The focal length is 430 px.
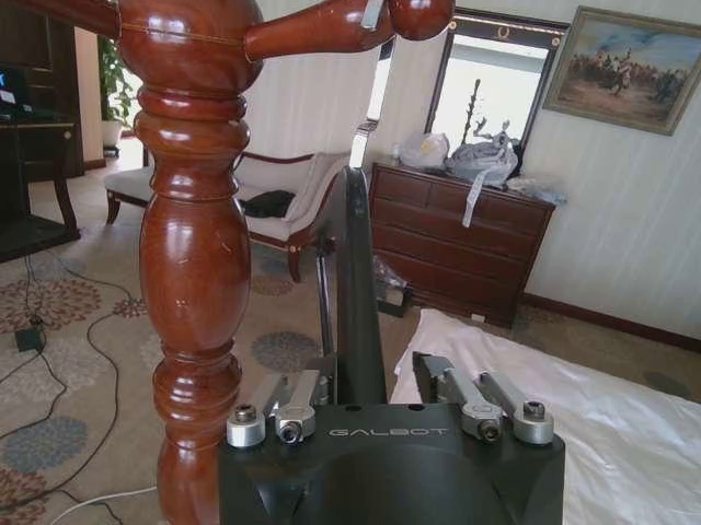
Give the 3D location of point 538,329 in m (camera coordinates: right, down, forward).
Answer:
(1.333, 0.444, 3.084)

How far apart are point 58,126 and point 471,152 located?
2.585 meters

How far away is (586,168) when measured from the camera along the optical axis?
2.975 meters

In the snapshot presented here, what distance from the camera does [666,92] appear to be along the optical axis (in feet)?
8.829

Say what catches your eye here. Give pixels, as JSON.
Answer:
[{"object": "black clothes hanger", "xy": [360, 275]}]

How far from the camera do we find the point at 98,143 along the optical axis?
14.838 ft

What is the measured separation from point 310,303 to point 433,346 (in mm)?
1520

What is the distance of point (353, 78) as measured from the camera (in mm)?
3195

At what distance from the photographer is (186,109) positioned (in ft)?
0.847

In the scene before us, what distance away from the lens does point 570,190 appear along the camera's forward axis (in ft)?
9.994

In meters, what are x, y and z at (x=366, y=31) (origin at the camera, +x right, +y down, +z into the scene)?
(0.007, -0.121, 0.219)

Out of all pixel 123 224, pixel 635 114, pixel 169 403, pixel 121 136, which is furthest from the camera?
pixel 121 136

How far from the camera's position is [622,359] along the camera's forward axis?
2.902 m

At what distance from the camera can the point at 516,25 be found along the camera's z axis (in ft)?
9.013

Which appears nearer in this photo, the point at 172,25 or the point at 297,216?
the point at 172,25

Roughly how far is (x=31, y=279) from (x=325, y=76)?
2366 mm

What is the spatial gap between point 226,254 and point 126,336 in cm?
212.7

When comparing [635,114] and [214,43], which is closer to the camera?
[214,43]
